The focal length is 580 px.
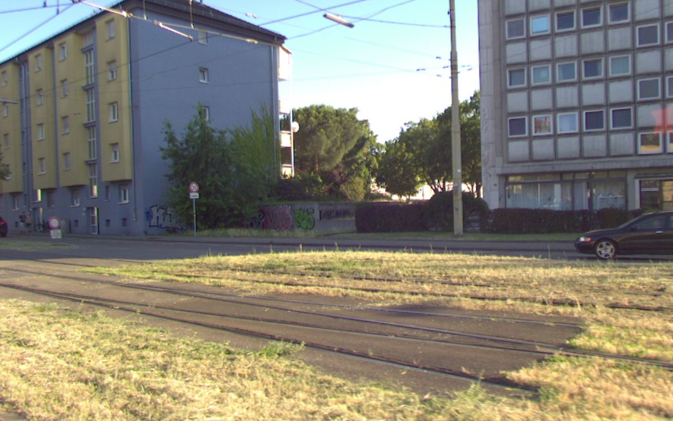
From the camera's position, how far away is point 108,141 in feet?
137

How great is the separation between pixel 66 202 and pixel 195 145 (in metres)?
16.8

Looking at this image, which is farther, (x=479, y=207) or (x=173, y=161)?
(x=173, y=161)

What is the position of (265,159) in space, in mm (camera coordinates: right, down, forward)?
(-5752, -3984, 47706)

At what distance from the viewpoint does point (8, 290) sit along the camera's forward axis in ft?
38.5

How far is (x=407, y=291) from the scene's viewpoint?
10083 millimetres

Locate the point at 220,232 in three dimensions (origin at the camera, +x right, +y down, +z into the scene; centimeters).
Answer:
(-685, 127, 3483)

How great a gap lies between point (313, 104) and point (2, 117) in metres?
29.0

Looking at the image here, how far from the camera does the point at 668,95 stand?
103ft

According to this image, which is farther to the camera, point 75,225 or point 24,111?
point 24,111

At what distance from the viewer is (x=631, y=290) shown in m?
9.31

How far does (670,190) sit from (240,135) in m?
30.2

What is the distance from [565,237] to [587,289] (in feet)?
49.7

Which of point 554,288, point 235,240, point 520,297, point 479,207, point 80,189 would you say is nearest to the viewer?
point 520,297

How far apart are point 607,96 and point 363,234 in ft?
53.2

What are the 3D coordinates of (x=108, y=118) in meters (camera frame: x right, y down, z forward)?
(-16.00, -6.28, 41.89)

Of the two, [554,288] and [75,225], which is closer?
[554,288]

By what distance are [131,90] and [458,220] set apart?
2557 cm

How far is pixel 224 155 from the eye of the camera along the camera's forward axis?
121 feet

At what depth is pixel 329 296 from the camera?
31.9 ft

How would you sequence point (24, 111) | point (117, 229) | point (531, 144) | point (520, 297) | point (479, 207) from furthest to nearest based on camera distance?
point (24, 111) > point (117, 229) > point (531, 144) > point (479, 207) > point (520, 297)

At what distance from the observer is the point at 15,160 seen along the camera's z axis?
53.8m

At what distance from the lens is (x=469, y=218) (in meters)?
29.2
